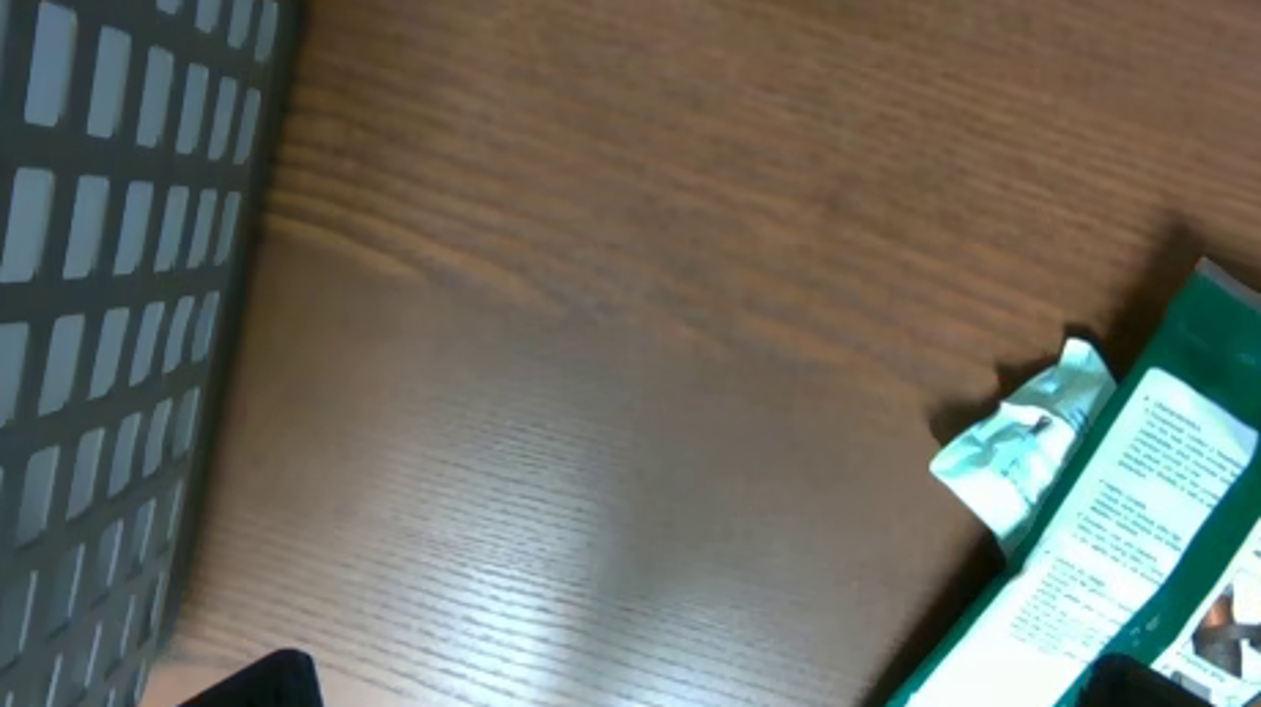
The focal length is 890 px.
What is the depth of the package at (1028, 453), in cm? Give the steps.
True size: about 7.7 cm
Edge pixels: (972, 506), (1112, 376)
Apparent size = sqrt((1112 - 972)^2 + (506 - 376)^2) = 191 px
Distance = focal length * true size / apparent size = 890 * 7.7 / 191 = 35.9 cm
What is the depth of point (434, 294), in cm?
37.1
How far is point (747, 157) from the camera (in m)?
0.364
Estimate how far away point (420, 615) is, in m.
0.390
